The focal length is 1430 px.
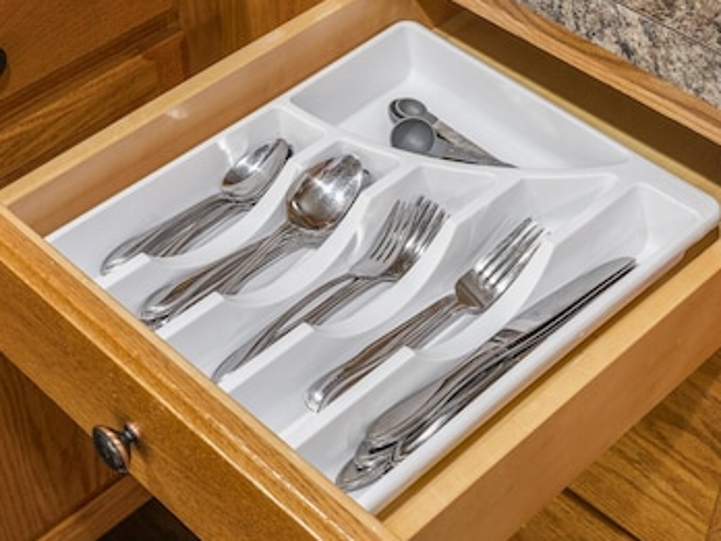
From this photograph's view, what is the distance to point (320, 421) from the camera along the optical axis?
0.83 meters

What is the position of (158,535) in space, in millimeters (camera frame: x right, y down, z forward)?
(-220, 289, 1562)

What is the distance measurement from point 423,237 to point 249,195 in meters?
0.13

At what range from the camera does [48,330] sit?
2.89 ft

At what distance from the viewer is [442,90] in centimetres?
110

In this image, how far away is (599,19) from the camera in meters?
0.89

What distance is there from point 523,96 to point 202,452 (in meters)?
0.39

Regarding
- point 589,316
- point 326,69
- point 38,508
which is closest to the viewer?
point 589,316

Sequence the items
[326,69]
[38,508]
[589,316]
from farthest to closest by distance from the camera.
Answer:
[38,508] → [326,69] → [589,316]

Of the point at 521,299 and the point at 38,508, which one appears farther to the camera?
the point at 38,508

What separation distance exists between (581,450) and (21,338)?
37cm

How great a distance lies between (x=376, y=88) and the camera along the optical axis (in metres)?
1.09

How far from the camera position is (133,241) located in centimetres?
97

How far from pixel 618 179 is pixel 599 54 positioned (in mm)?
89

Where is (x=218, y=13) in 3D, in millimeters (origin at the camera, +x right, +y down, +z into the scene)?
(-123, -223, 1232)

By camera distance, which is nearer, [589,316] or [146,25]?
[589,316]

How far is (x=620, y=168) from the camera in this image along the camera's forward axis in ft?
3.22

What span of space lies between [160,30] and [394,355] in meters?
0.44

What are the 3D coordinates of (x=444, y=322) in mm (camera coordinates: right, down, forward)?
(55, 34, 941)

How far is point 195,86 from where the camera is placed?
101cm

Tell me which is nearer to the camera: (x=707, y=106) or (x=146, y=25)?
(x=707, y=106)

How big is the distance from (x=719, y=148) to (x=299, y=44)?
315 mm

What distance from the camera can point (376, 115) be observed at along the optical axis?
1087mm
